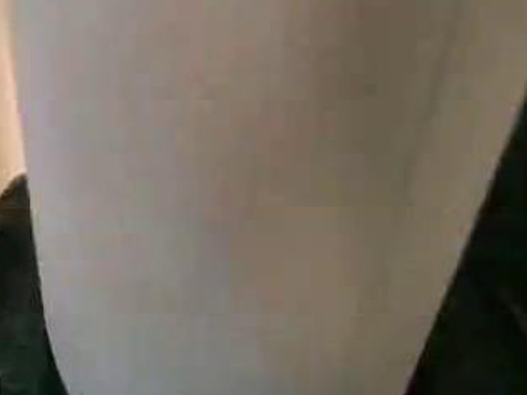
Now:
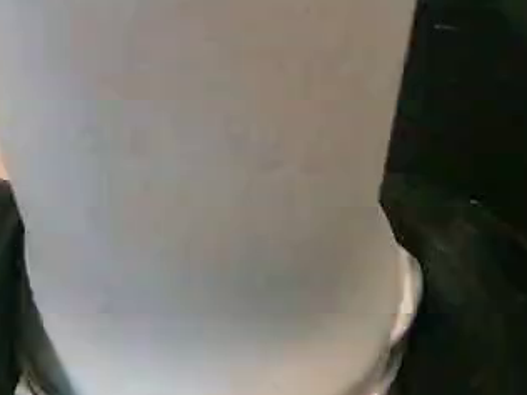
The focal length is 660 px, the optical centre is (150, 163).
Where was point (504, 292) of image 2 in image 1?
on the gripper
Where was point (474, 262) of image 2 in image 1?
on the gripper
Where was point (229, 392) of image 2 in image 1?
out of view
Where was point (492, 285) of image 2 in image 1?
on the gripper
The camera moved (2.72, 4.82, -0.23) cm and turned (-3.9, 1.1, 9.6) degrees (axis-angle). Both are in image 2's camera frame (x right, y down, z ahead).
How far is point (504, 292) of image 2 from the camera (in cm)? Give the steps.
Same point in image 1: it moves with the camera, so can't triangulate
Depth ~ 6.8 cm
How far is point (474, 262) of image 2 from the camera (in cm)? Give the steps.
Same point in image 1: it moves with the camera, so can't triangulate
Depth ~ 7.2 cm
